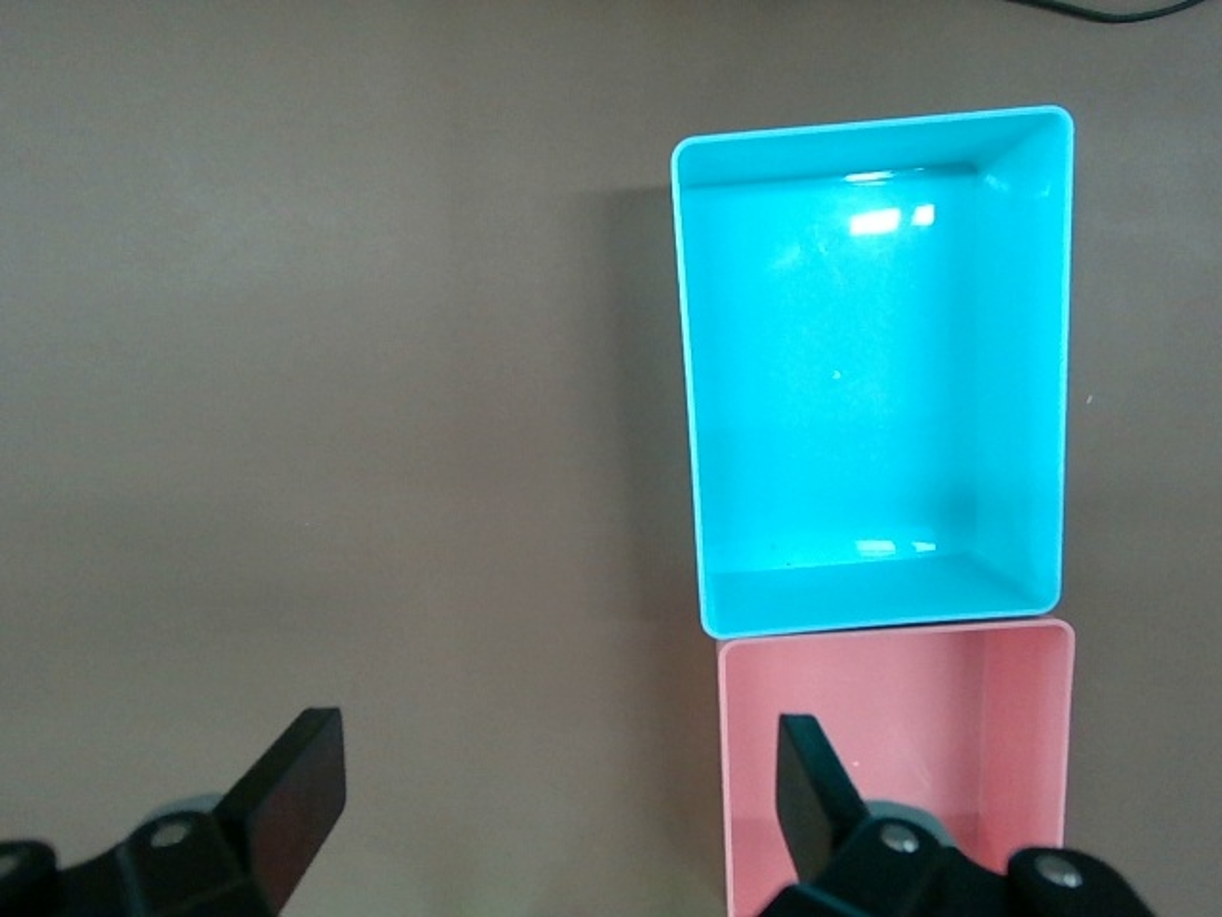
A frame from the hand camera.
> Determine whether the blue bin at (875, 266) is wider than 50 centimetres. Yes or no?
No.
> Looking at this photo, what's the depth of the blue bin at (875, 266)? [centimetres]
About 55.2 centimetres.
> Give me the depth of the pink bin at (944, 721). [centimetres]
The camera is 61.2 centimetres from the pink bin at (944, 721).
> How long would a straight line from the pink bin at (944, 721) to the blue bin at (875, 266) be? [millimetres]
About 376 millimetres apart.
